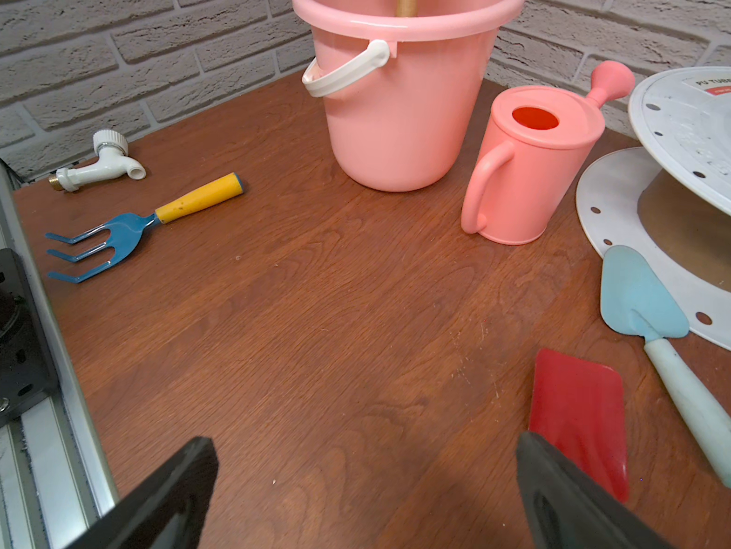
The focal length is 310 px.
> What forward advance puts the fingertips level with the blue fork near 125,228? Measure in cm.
Approximately 28.3 cm.
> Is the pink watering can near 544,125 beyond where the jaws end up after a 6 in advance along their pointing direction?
Yes
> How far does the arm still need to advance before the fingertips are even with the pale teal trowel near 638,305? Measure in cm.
That'd be 18.9 cm.
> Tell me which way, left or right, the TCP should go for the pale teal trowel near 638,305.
The answer is right.
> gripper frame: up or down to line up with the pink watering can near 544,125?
Shift up.
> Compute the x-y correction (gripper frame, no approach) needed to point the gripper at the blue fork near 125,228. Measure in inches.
To center the blue fork near 125,228 on the tool axis, the gripper moves 11.2 in to the left and 1.1 in down.
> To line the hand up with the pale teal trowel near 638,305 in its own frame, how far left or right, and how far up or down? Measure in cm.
Move 25.0 cm to the right and 6.6 cm down.
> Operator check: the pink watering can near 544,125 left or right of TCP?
right
